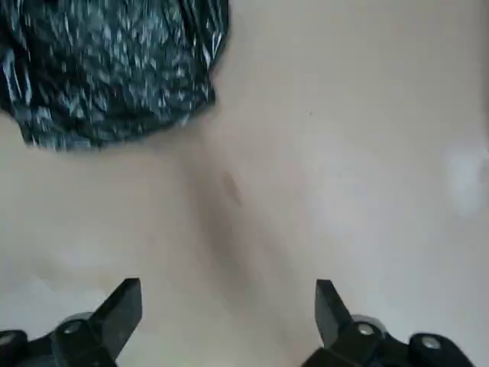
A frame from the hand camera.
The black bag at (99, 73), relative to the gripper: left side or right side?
Left for the black bag at (99, 73).
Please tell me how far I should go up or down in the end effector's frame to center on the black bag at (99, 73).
Move the gripper 19.1 centimetres up.
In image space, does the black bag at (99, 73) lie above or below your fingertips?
In the shot, the black bag at (99, 73) is above the fingertips.
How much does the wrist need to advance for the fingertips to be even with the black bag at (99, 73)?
33.3 centimetres forward.
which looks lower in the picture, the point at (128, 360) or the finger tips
The point at (128, 360) is lower in the picture.
